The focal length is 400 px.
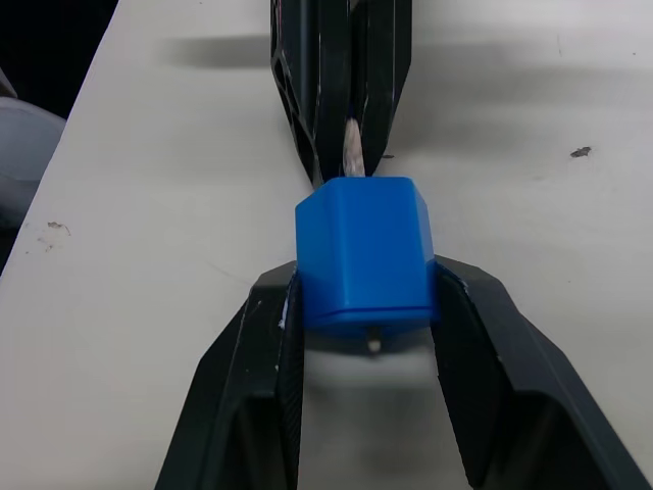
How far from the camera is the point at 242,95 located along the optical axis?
5.26 inches

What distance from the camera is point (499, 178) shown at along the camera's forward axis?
0.120m

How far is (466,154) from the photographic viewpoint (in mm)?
123

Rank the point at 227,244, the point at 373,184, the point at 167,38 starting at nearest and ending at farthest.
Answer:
the point at 373,184 < the point at 227,244 < the point at 167,38

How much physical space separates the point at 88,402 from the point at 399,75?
0.354 ft

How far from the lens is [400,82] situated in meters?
0.100

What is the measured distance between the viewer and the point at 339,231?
8.0cm

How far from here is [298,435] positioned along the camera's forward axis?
7.5 centimetres

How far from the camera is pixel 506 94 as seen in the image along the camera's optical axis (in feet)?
0.448

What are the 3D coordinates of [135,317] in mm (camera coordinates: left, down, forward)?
(48, 19, 100)

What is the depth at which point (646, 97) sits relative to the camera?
13.8cm

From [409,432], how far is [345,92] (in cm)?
7.8

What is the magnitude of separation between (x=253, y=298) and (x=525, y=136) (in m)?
0.104

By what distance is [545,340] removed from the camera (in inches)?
2.50

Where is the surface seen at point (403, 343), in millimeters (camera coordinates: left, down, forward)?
(-18, 24, 96)

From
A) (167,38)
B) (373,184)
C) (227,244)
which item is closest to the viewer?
(373,184)

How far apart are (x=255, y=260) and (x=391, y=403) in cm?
4.9

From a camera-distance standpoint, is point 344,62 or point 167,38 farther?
point 167,38

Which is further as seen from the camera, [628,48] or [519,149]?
[628,48]

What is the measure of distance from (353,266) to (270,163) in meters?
0.056

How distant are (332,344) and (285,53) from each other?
0.070m

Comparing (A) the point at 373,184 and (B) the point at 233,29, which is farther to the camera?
(B) the point at 233,29

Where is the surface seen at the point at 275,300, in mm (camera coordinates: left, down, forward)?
(9, 11, 75)
